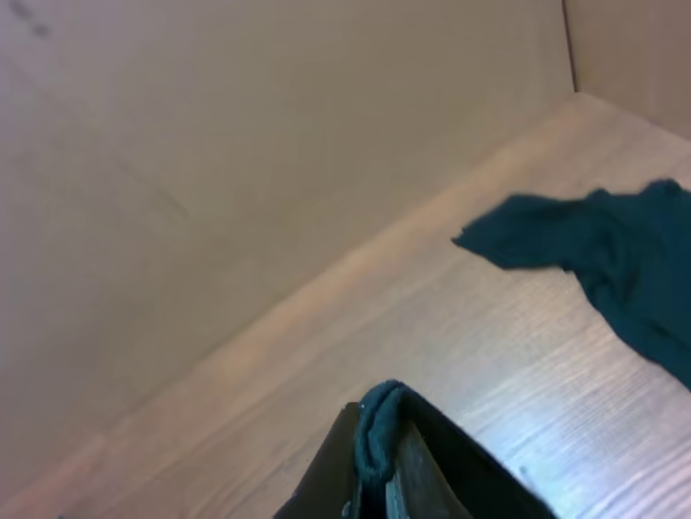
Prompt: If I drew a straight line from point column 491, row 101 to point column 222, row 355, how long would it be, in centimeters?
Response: 65.1 centimeters

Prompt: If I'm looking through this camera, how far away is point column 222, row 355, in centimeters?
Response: 87.3 centimeters

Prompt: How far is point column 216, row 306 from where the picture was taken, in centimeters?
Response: 82.1 centimeters

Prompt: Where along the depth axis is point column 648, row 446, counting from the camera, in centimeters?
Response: 48.3 centimeters

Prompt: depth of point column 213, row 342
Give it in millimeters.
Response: 876 millimeters

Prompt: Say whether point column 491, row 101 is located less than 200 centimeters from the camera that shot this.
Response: Yep

